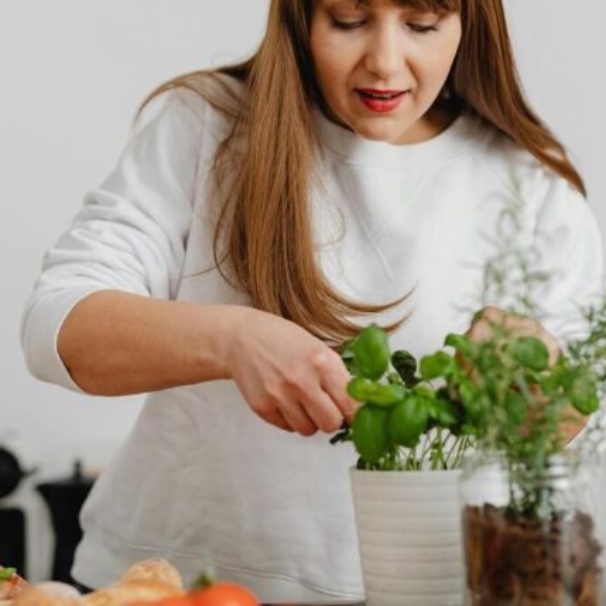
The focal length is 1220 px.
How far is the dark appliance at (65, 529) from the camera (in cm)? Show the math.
Edges: (77, 459), (54, 580)
Physical span ≈ 29.3 cm
Span in pixels = √((77 − 54)² + (580 − 459)²) = 123 px
Depth = focal length × physical span / span in pixels = 1220 × 29.3 / 123 = 290.6 cm
